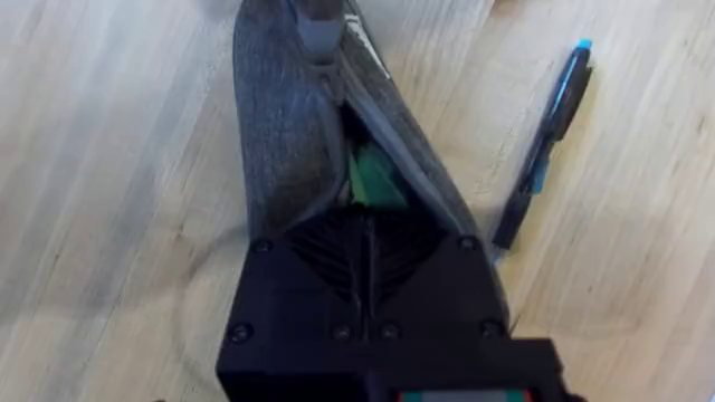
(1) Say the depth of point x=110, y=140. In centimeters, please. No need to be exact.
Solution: 25cm
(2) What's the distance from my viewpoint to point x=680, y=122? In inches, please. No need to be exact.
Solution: 10in
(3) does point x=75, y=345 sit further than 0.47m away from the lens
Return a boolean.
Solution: false
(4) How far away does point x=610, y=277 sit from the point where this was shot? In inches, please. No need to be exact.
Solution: 10in
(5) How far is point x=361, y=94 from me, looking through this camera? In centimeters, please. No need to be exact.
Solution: 19cm
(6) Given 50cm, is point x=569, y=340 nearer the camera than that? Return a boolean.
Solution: true
